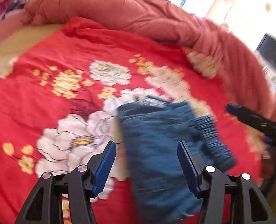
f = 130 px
[request] What depth would a depth sensor at the camera report for the surface at column 230, row 133, in m? Number only.
[reply] 0.326
[request] please estimate depth for the folded jeans at column 159, row 153
[m] Number only.
[reply] 0.152
[request] Ranking the surface at column 50, row 155 and the surface at column 215, row 51 by distance from the camera, which comes out farther?
[reply] surface at column 215, row 51
[request] For the log: distance between the folded jeans at column 159, row 153 and the surface at column 215, row 51, in m? Number only.
[reply] 0.667
